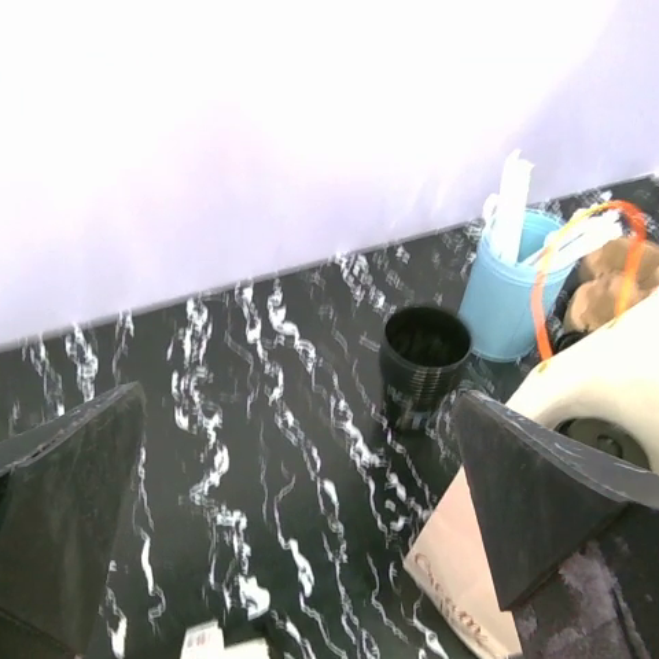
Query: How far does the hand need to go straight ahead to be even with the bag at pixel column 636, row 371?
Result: Roughly 18.3 cm.
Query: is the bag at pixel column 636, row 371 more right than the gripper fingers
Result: Yes.
